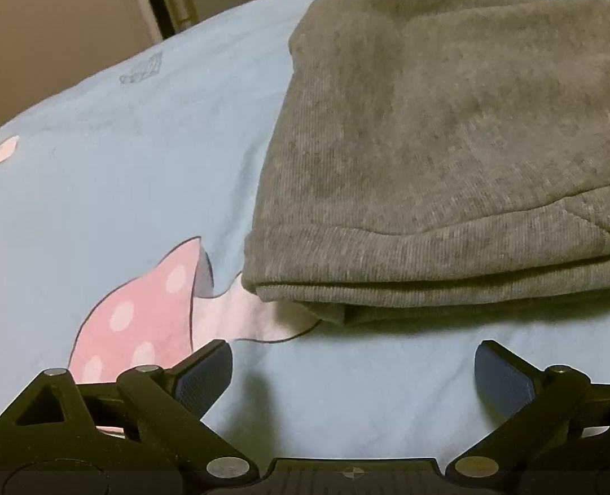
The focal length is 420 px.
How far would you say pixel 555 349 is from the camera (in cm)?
14.0

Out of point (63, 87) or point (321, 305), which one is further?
point (63, 87)

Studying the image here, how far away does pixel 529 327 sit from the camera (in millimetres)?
149

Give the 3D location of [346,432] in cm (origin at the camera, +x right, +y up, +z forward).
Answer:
(1.3, -6.6, 14.2)

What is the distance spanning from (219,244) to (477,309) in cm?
12.3

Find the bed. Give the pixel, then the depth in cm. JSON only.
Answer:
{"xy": [68, 186], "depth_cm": 26.8}

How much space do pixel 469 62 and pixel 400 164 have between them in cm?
7.3

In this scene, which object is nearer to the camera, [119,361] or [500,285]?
[500,285]

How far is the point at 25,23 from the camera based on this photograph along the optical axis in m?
1.207

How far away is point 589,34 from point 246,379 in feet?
0.823

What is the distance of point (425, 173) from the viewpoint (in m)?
0.166

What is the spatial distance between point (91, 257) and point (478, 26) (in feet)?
0.826

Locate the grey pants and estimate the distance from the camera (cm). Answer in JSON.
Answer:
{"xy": [463, 142], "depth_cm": 16.8}

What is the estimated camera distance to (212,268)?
0.199m

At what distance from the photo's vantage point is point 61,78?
4.651 feet

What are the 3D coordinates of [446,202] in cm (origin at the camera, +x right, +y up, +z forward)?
(5.1, 1.7, 14.9)

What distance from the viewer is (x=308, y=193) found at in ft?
0.551

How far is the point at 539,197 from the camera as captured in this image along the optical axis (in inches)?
5.23

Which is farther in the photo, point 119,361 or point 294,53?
point 294,53
